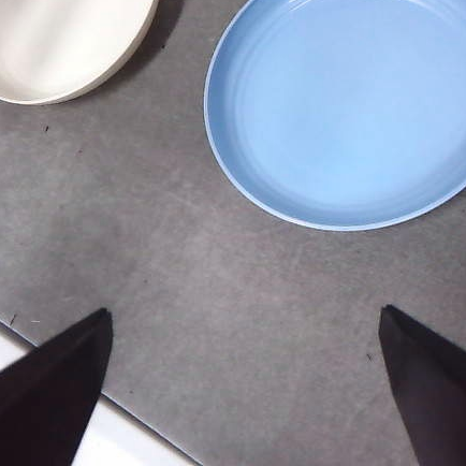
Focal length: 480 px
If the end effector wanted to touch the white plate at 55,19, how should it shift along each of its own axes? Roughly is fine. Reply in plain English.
Move 17 centimetres left, 7 centimetres up and 36 centimetres forward.
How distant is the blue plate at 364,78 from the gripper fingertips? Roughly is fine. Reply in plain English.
Around 26 centimetres, I'd say.
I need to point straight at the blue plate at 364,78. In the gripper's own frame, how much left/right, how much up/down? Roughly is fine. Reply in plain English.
In the gripper's frame, pointing the fingers straight at the blue plate at 364,78 calls for a shift of 8 centimetres right and 3 centimetres up.
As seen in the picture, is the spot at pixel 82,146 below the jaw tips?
No.
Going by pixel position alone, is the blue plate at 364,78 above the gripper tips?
Yes.
